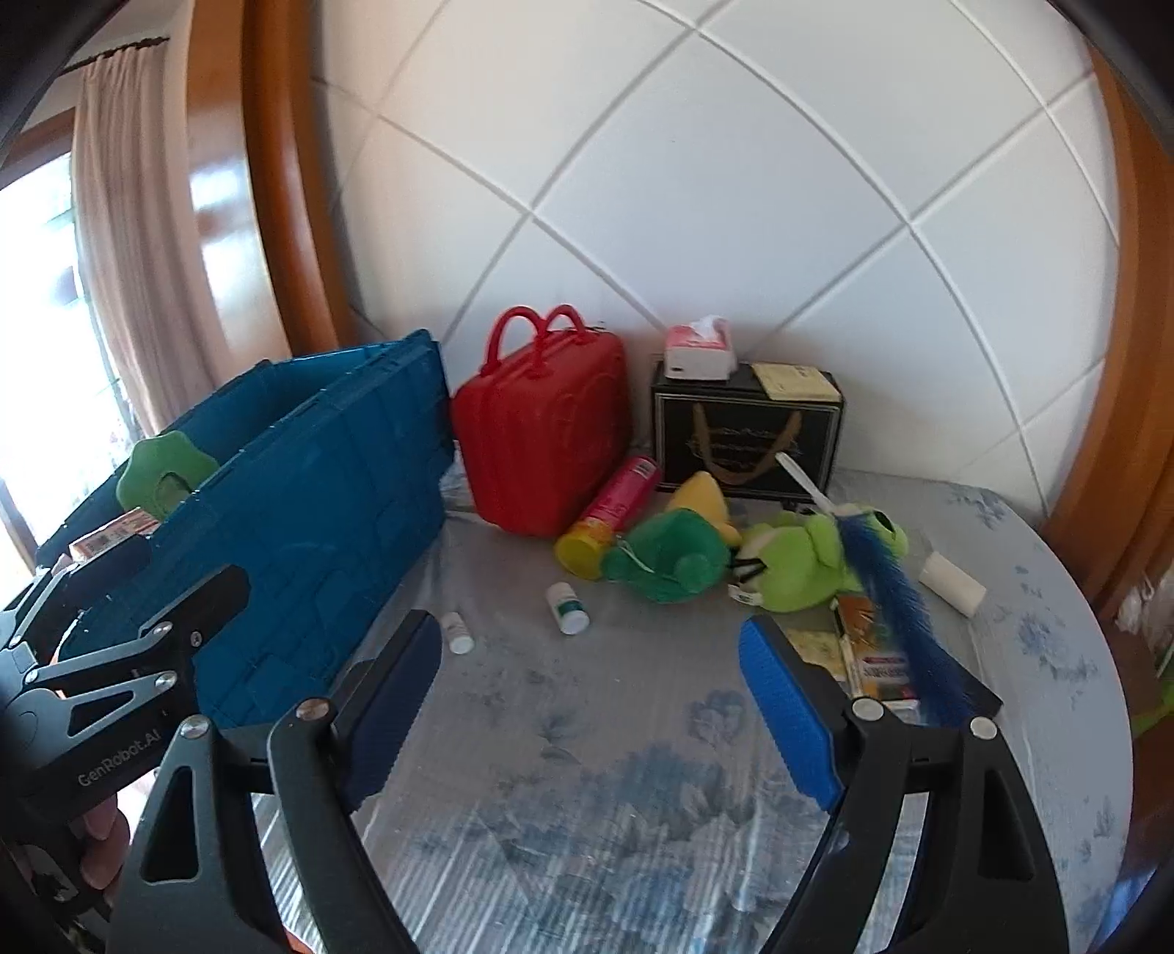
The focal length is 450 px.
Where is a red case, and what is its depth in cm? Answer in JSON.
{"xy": [544, 419], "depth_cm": 50.5}
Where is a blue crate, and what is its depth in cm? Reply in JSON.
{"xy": [332, 452], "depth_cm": 38.9}
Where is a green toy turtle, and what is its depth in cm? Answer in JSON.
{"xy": [789, 564], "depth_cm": 42.3}
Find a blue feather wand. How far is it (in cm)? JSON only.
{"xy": [935, 674], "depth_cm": 32.9}
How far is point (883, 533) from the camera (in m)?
0.417
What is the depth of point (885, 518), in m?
0.437
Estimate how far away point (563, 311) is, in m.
0.559
